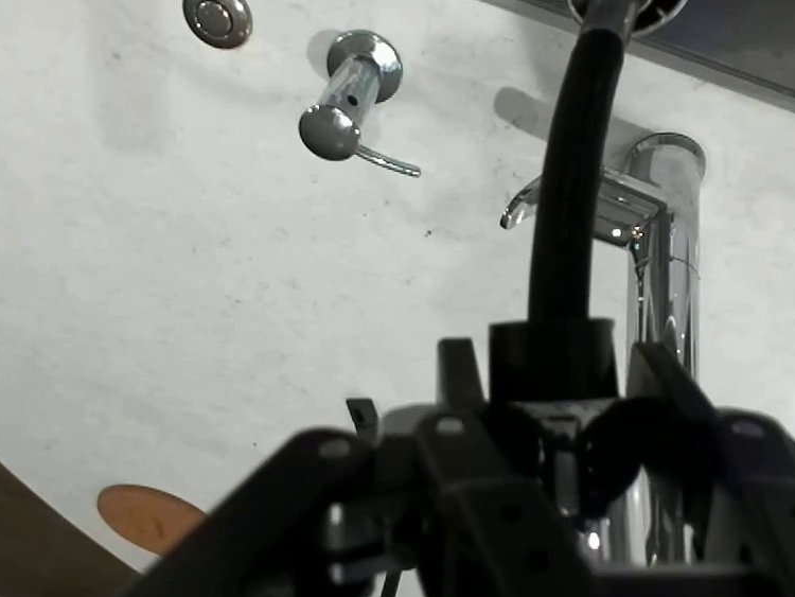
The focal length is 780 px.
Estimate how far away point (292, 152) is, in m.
0.578
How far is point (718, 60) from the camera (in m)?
0.477
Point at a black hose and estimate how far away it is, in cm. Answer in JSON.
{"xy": [569, 185], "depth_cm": 17.5}
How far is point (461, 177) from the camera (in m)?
0.558
